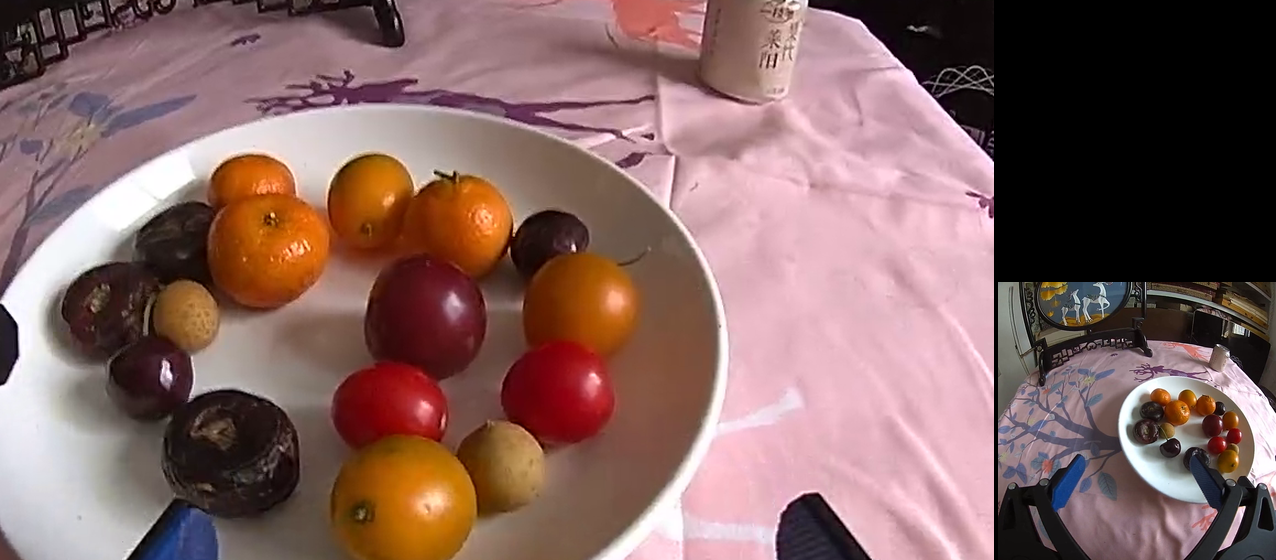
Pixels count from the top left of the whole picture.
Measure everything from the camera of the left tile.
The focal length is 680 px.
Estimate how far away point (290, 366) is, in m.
0.223
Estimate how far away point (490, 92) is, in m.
0.389
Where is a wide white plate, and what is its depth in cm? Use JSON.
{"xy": [622, 529], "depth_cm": 15.0}
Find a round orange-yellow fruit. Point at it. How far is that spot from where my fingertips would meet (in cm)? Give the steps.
Where the fingertips would meet: pixel (507, 497), depth ≈ 12.9 cm
Round orange-yellow fruit: pixel (404, 504), depth ≈ 14.9 cm
Forward = object depth - fingertip depth = 14.9 - 12.9 = 2.0 cm
Right of the fingertips ≈ -2.3 cm
Down from the fingertips ≈ 0.7 cm
Total distance = √(forward² + right² + down²) = √(2.0² + (-2.3)² + 0.7²) = 3.1 cm
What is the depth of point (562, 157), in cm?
28.2
